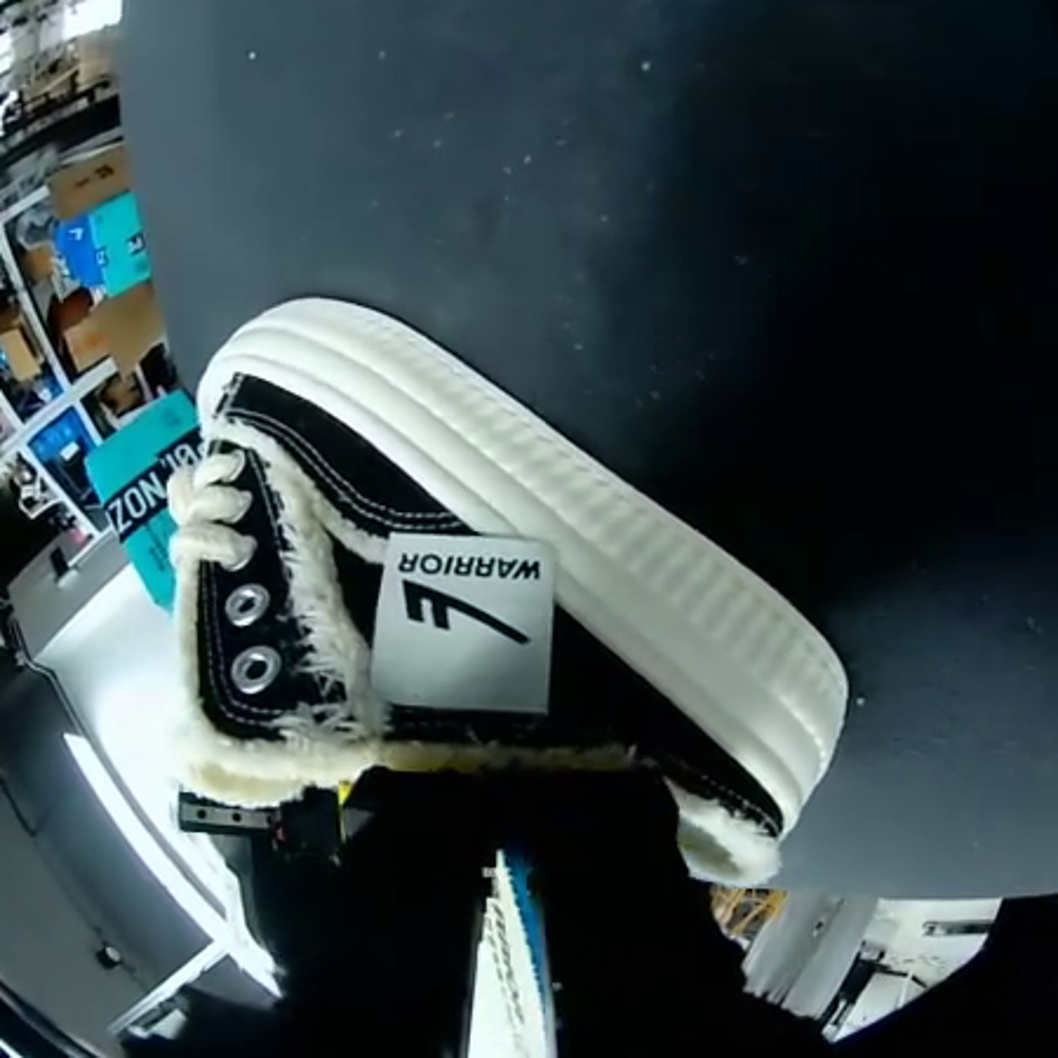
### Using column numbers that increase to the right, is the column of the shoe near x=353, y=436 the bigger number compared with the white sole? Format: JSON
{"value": "no"}

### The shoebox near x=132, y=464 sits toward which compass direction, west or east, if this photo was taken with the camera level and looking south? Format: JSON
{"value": "east"}

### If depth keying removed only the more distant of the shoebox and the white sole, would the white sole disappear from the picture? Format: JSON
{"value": "no"}

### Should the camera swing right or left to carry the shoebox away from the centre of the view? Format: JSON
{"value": "right"}

